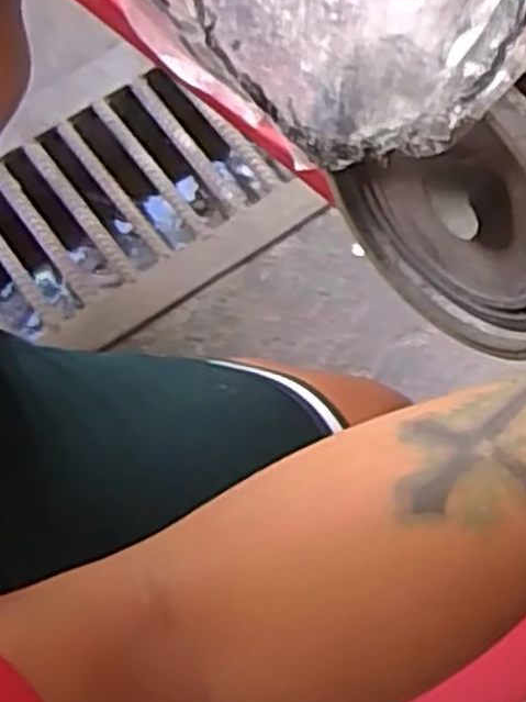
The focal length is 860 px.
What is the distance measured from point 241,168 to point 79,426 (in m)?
0.569

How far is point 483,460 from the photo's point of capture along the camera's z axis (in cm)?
28.7

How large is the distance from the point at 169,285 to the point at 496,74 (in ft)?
2.092

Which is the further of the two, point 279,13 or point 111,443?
point 111,443

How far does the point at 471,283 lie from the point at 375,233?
6.6 centimetres

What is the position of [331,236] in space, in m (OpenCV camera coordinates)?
(0.074, -0.122, 0.937)

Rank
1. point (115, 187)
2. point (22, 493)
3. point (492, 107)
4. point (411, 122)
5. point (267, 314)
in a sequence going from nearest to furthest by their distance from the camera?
point (492, 107), point (411, 122), point (22, 493), point (267, 314), point (115, 187)

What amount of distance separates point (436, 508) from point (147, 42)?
433 mm

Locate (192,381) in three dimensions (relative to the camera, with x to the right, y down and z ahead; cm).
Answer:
(-4.3, 1.9, 53.8)

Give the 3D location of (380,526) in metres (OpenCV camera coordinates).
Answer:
(0.040, 0.059, 0.285)

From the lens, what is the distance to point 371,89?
0.380m

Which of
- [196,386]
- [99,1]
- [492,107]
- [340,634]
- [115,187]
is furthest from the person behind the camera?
[115,187]

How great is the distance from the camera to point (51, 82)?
3.447 ft

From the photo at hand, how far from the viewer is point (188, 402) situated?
0.516m

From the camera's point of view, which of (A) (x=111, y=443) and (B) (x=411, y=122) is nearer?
(B) (x=411, y=122)

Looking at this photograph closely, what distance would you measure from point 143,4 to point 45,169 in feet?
1.529

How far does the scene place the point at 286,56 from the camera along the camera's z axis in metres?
0.417

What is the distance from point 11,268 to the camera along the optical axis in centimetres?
96.8

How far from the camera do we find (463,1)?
326mm

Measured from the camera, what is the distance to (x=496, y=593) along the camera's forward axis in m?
0.279

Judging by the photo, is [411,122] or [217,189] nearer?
[411,122]

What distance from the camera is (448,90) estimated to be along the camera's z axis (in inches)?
13.25

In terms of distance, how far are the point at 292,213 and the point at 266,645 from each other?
2.321ft
